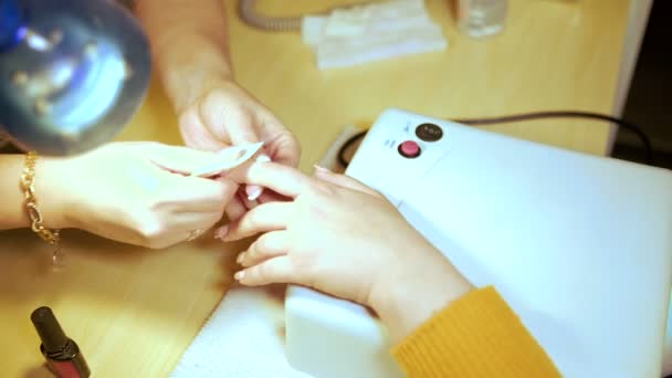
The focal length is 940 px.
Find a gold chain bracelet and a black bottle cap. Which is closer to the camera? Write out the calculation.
Gold chain bracelet: pixel (34, 208), depth ≈ 76.4 cm
Black bottle cap: pixel (49, 329), depth ≈ 68.7 cm
Comparison: 68.7 < 76.4
Closer to the camera: black bottle cap
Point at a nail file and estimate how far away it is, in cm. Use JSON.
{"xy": [229, 159], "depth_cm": 73.2}
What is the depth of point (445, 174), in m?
0.79
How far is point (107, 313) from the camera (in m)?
0.78
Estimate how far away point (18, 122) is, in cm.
49.7
